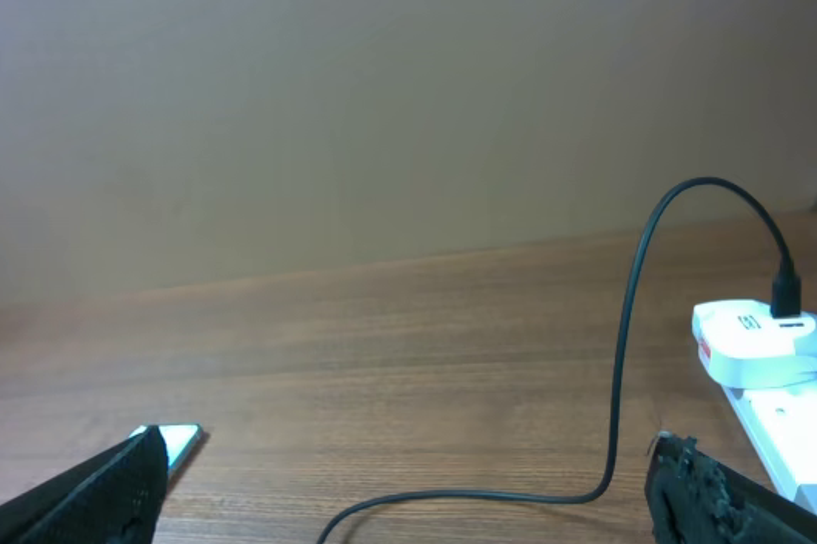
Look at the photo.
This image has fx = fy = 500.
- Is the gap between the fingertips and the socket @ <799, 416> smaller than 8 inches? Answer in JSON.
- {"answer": false}
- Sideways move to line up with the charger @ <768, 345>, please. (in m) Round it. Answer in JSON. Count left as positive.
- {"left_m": -0.21}
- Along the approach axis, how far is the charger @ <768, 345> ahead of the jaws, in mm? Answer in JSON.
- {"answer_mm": 174}
